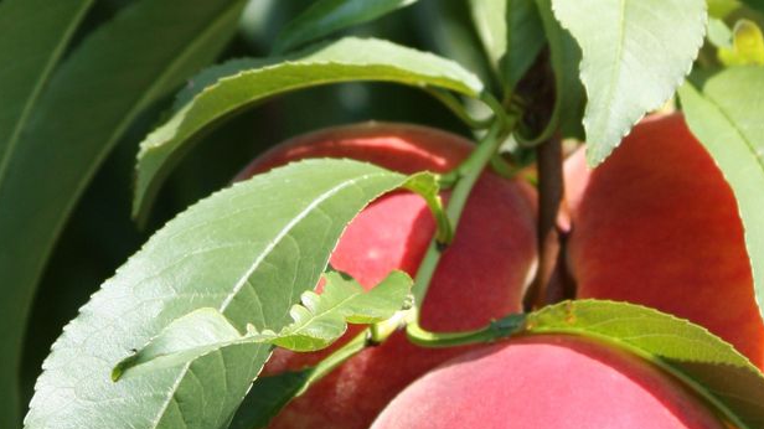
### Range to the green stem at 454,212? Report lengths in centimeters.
Close to 41.2 cm.

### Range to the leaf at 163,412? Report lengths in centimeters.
Close to 37.0 cm.

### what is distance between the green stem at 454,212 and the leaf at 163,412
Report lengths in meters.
Best guess: 0.070 m.

